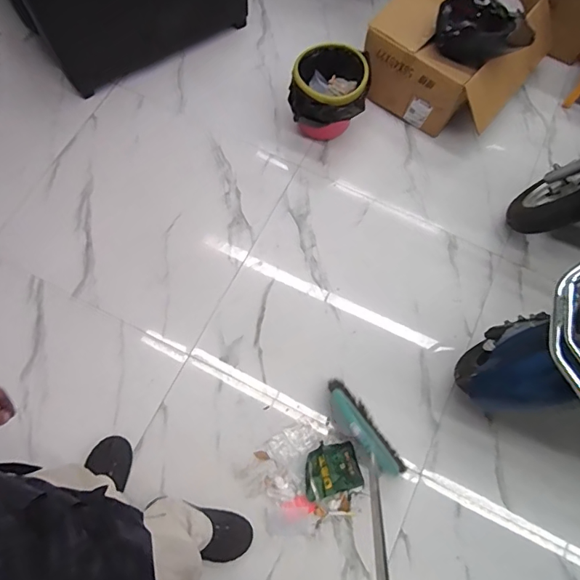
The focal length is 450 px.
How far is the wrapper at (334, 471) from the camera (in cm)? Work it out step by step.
Endpoints: (322, 443), (322, 500)
Real span ≈ 16.8 cm
Span in pixels = 500 - 443 = 57 px
Distance from the camera = focal length · real span / span in pixels = 450 · 16.8 / 57 = 132.6 cm
